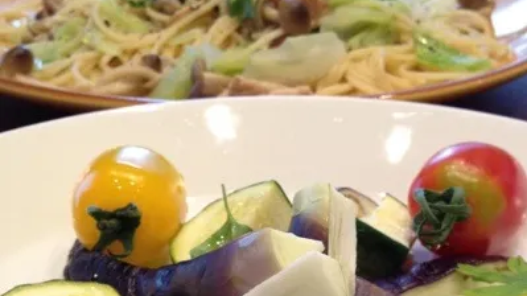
0.013m of clearance, enough for the yellow cherry tomato located at (130,205)? Yes or no?

No.

How much distance separates the camera from the cabbage piece located at (297,60)? Reply in plain English.

The camera is 0.453m from the cabbage piece located at (297,60).

The red tomato located at (482,197) — how wide is it in reality? Reply in plain English.

Around 0.030m, I'd say.

